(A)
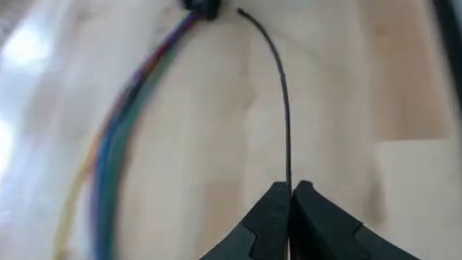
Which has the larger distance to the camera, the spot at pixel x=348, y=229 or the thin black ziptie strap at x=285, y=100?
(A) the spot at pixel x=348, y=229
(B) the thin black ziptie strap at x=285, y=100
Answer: B
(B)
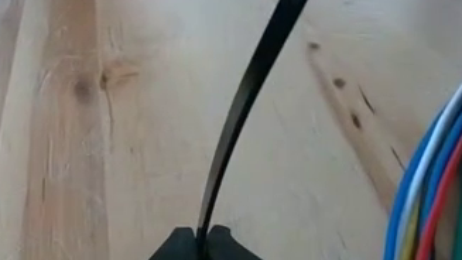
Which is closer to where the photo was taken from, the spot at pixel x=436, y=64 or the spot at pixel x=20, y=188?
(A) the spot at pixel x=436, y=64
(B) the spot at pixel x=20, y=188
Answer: B
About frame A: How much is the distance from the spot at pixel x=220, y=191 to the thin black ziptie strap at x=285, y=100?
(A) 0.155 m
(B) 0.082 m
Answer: B
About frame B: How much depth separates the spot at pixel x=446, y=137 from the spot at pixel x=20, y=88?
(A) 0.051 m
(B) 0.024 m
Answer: A
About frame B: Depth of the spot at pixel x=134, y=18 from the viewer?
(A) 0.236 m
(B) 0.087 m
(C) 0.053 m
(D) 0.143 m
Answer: A
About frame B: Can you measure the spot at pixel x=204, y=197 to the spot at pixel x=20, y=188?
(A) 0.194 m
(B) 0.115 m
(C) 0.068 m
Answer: C
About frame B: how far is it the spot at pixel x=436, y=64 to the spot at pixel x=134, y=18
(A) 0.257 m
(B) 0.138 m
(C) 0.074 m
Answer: B
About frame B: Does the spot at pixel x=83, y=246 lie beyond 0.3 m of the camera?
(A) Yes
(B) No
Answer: B
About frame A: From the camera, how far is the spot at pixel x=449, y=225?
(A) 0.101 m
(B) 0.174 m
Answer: B
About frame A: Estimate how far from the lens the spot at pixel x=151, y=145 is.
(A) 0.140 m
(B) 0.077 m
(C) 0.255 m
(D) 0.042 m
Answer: C
